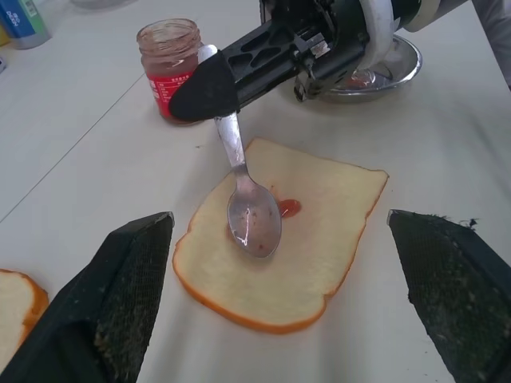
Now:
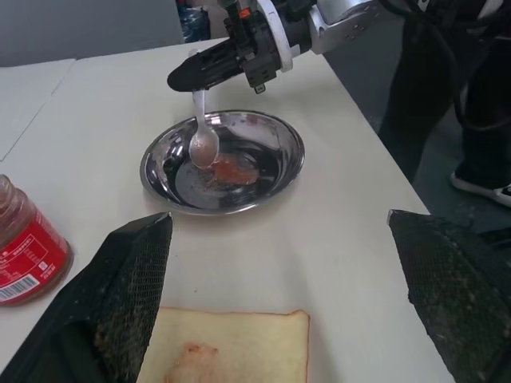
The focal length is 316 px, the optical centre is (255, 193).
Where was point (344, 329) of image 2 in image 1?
[413, 189]
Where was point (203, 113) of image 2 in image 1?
moved
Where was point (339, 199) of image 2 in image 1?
[441, 113]
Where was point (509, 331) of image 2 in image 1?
on the gripper
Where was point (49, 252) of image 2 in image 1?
hidden
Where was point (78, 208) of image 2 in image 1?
hidden
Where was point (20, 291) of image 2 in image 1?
hidden
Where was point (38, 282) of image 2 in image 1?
hidden
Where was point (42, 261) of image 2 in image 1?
hidden
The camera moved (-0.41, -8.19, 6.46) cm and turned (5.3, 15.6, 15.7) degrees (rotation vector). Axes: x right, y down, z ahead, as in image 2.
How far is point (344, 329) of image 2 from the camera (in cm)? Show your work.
Match in image 1: (413, 189)
Lens distortion: small
Without the rotation = (413, 189) rotated by (-5.3, -15.6, -15.7) degrees = (315, 189)
Disparity in y = 189 - 329 = -140 px
Pixels from centre = 189 - 193 = -4 px
Depth = (focal length · move down - pixels from centre · move ahead) / disparity = (316 · (-8.19) - (-4) · 6.46) / (-140) = (-2588.04 - (-25.84)) / (-140) = -2562.2 / (-140) = 18.3 cm
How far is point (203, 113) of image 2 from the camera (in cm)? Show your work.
Match in image 1: it moved, so can't triangulate
Depth ≈ 30.4 cm
